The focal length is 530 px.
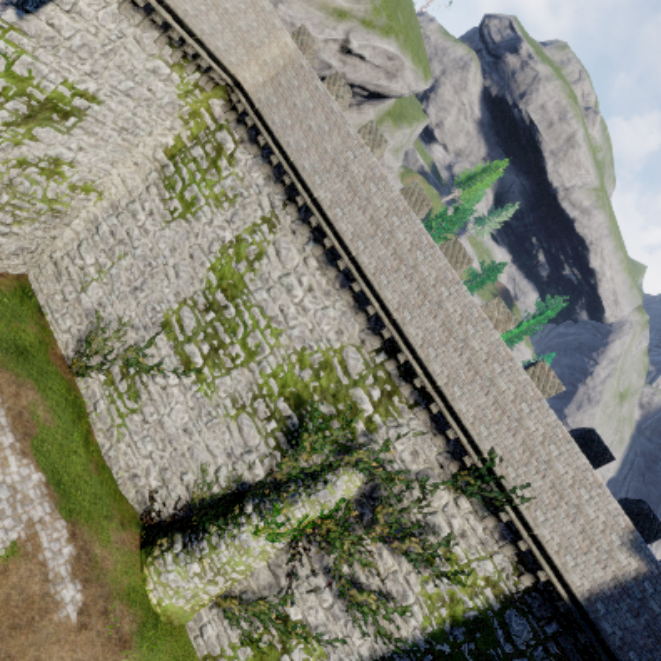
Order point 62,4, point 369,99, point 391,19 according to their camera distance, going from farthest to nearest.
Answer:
point 369,99, point 391,19, point 62,4

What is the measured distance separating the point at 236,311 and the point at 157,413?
18.1ft

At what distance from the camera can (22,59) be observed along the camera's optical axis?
1455cm

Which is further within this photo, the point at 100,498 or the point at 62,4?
the point at 100,498

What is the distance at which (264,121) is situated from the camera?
2023cm

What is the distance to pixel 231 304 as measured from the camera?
21.1 meters

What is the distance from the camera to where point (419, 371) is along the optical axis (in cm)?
1901

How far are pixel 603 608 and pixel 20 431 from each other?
20052 millimetres

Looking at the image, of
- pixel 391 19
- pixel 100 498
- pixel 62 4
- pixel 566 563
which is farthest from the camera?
pixel 391 19

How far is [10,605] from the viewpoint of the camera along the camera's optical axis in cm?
1583

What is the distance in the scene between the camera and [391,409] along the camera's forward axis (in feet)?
64.5

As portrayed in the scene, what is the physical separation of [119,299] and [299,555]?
12654 millimetres

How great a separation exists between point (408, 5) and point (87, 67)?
199ft

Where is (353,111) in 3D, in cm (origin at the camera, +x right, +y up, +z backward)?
(276, 2857, -6805)

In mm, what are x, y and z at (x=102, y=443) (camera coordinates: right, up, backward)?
(-9480, -4629, -21630)

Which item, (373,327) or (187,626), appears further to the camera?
(187,626)

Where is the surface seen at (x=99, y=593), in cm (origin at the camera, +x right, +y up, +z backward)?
(-809, -909, -1849)

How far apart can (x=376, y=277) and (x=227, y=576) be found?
12.4 metres

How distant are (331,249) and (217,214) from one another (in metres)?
5.05

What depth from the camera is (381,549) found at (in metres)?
19.8

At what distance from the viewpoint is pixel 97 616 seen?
1802cm

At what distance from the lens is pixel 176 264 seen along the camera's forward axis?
856 inches

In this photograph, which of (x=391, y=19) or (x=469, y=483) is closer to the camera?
(x=469, y=483)
